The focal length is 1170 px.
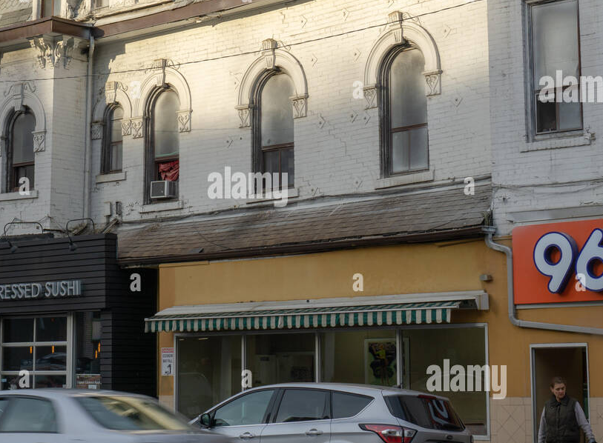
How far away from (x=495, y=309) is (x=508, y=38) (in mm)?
4026

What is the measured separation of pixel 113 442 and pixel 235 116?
11783 mm

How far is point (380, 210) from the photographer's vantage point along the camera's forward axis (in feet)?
62.4

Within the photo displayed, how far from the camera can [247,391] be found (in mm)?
14953

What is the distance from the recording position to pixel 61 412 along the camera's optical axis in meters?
11.0

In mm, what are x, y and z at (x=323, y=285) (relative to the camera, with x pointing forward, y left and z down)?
(19350, -365, 1058)

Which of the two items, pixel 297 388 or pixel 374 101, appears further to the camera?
pixel 374 101

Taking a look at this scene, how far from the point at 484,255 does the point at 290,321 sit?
11.1ft

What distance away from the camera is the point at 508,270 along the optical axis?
1714 cm

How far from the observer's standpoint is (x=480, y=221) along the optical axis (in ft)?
56.8

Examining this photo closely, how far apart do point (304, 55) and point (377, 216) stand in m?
3.55

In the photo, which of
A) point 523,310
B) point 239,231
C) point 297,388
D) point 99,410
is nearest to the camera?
point 99,410

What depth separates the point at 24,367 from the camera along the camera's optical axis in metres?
24.0

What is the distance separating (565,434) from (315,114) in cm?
754

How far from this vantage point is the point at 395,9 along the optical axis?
1942cm

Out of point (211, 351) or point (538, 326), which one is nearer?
point (538, 326)

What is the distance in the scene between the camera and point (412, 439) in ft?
43.7

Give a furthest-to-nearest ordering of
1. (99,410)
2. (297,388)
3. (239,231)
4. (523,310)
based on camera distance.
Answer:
(239,231) > (523,310) > (297,388) > (99,410)

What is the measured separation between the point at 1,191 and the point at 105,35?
161 inches

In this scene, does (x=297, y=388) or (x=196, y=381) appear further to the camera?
(x=196, y=381)

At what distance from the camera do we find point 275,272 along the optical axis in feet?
65.6

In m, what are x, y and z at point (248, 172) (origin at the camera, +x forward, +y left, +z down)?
(21.21, 0.97, -0.89)

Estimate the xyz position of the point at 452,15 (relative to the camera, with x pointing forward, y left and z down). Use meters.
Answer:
(18.68, -2.39, -3.27)
